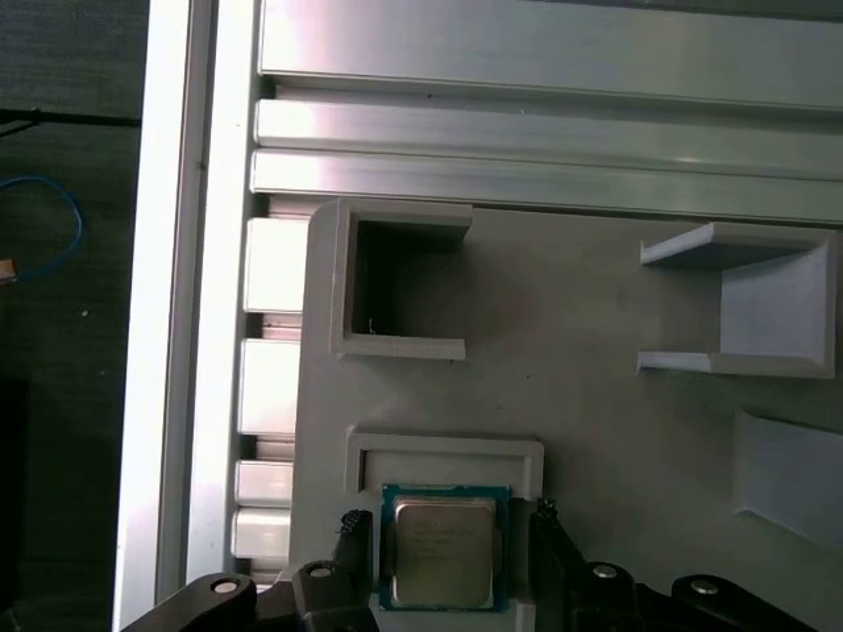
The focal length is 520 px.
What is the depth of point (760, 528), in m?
0.168
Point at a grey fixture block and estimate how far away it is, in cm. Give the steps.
Pixel: (777, 270)
Edges: (736, 372), (739, 224)
Span in the image = √((739 - 736)² + (372 - 224)²) = 148 px
Real span ≈ 3.8 cm
Depth = focal length · real span / span in the image = 520 · 3.8 / 148 = 13.4 cm
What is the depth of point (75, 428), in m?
1.012
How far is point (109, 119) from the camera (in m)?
1.013
